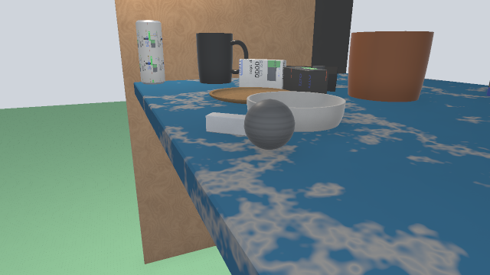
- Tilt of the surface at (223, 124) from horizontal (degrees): 90
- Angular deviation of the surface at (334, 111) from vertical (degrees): 2
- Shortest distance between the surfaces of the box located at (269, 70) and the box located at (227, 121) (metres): 0.275
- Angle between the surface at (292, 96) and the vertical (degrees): 3
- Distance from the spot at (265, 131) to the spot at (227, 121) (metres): 0.072
